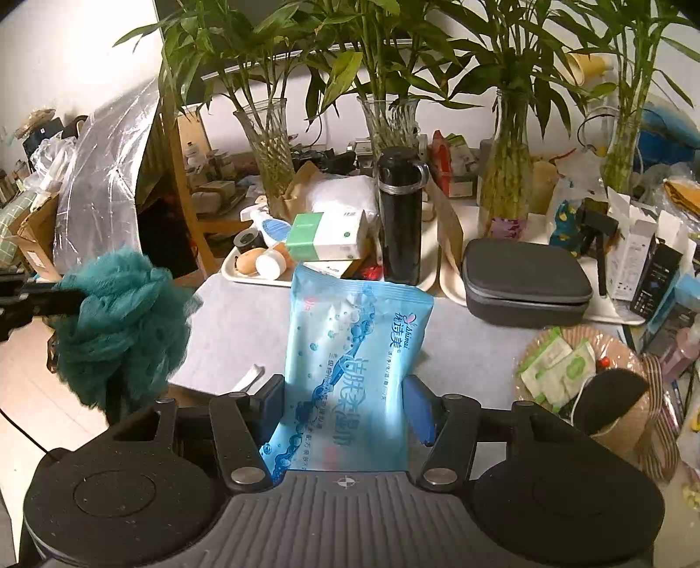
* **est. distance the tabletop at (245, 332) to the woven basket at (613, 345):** 60.4 cm
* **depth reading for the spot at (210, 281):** 65.6 cm
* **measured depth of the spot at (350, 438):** 13.4 cm
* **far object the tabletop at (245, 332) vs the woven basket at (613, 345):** The tabletop
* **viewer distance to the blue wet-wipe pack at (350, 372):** 14.2 cm
